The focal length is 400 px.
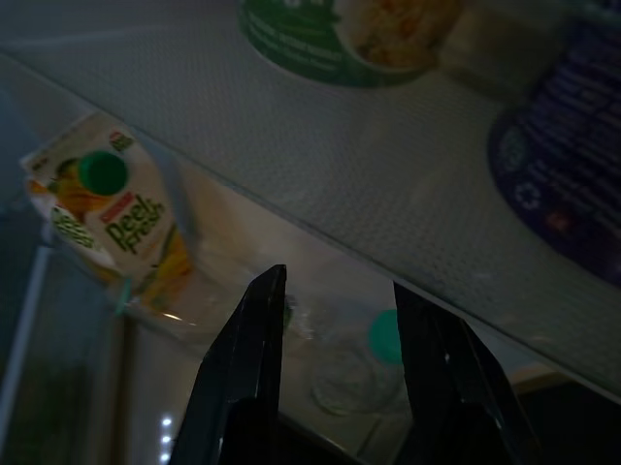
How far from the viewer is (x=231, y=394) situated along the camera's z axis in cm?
6.9

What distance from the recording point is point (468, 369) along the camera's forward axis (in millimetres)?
71

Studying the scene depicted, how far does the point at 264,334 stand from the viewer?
79 mm

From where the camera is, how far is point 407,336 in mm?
90

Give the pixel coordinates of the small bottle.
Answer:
(364, 363)

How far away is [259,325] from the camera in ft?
0.27

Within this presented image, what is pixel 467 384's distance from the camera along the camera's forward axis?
6.9cm
